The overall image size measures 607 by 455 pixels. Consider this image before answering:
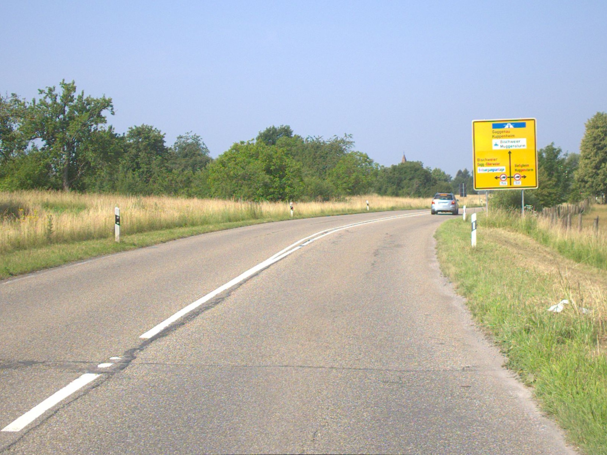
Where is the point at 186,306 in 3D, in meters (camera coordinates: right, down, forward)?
(-1.60, 1.08, 17.77)

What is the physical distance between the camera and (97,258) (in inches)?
1152

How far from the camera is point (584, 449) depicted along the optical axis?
8.08m

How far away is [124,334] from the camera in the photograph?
1434 centimetres

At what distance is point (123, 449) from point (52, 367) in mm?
3861

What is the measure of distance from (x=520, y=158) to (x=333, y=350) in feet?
168

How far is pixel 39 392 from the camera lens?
1006 centimetres

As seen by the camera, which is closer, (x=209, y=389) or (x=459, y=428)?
(x=459, y=428)

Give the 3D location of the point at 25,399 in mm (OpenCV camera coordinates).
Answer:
(-2077, 1282, 9730)

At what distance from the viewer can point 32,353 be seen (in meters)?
12.6

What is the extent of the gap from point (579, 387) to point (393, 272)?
17.1 metres

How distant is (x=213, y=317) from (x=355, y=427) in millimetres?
8046

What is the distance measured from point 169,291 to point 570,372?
1129 cm

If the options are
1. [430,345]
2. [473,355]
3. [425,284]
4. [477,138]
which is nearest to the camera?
[473,355]

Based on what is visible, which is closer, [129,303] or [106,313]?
[106,313]

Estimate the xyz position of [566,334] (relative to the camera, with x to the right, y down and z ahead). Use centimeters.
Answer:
(263, 106, 1301)

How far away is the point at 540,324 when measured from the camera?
45.0ft

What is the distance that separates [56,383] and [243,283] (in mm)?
12197

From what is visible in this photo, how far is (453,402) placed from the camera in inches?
399

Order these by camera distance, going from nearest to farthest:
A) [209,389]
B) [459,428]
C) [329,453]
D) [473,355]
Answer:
1. [329,453]
2. [459,428]
3. [209,389]
4. [473,355]

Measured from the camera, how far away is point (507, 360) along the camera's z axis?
12906mm

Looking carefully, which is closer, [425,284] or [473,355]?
[473,355]

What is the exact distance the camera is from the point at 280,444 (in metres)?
8.18
